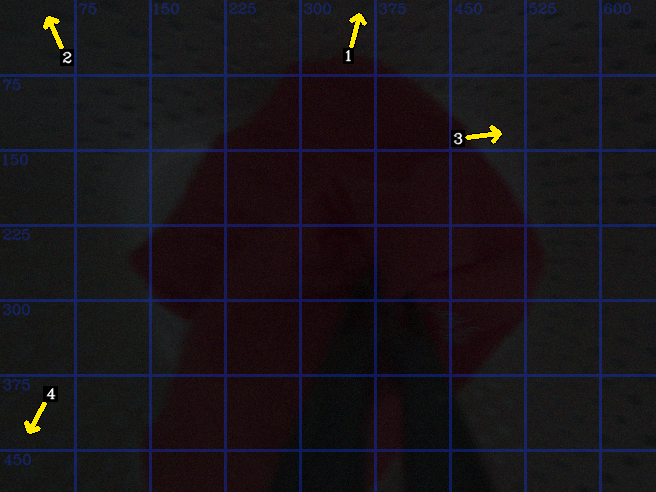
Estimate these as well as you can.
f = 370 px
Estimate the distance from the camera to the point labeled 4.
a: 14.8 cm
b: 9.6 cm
a
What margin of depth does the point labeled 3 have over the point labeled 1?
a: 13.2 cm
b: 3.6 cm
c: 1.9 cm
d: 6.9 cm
d
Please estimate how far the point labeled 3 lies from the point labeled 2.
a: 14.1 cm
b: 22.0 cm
b
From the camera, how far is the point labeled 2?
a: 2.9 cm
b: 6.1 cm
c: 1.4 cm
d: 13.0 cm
d
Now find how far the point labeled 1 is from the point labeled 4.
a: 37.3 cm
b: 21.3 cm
b
